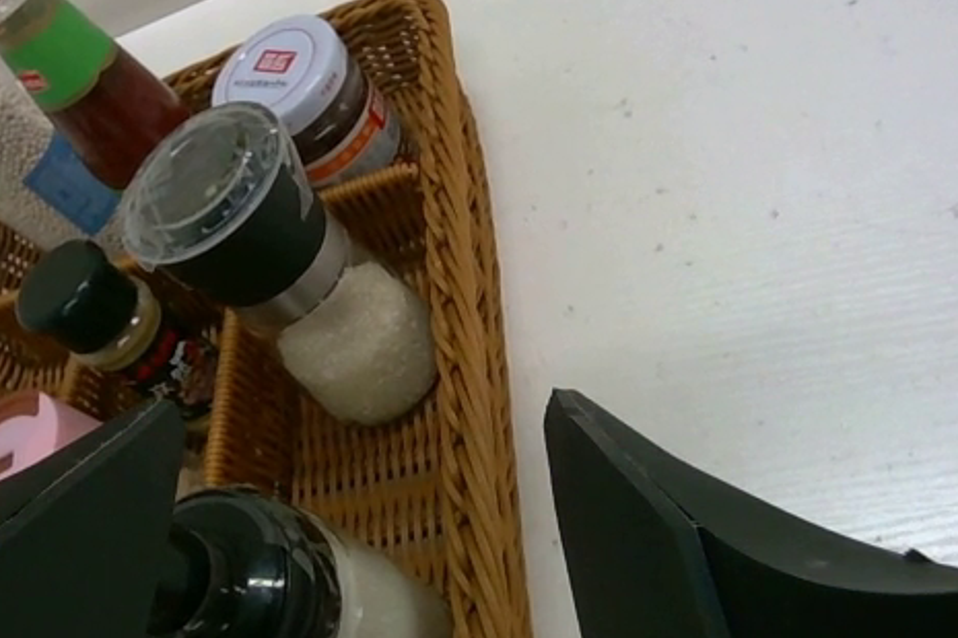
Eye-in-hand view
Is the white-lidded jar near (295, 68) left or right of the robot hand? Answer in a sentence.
To grasp the white-lidded jar near (295, 68), the jaws have to slide left.
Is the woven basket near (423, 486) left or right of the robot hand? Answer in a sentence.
To grasp the woven basket, the jaws have to slide right.
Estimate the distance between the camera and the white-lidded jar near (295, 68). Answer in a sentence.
The white-lidded jar near (295, 68) has a depth from the camera of 325 mm.
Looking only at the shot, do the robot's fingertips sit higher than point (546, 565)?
Yes.
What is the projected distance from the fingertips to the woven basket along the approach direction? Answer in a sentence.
The forward offset of the woven basket from the gripper's fingertips along the tool axis is 67 mm.
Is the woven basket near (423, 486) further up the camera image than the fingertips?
No.
